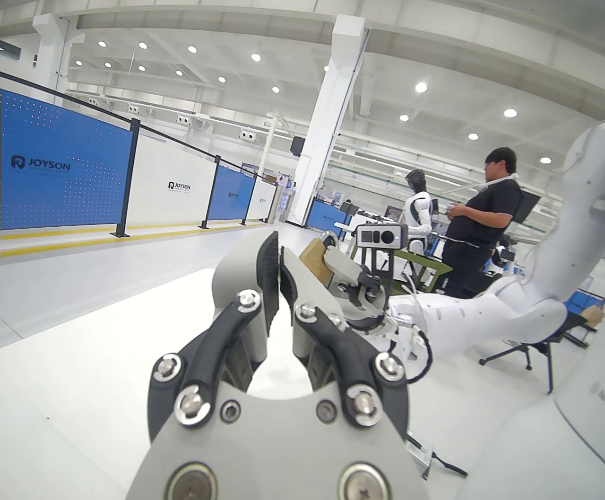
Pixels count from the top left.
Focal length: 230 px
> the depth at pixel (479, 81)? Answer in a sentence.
The range from the camera to pixel (479, 81) is 443.8 cm.
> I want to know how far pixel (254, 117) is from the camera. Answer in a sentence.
The estimated depth of pixel (254, 117) from the camera is 710.4 cm.
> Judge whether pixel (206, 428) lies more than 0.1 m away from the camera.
nope
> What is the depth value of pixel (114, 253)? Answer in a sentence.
The distance from the camera to pixel (114, 253) is 212.0 cm.
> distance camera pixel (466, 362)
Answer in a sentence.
From the lens, pixel (466, 362) is about 214.9 cm away.
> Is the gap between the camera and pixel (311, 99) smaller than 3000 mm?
nope
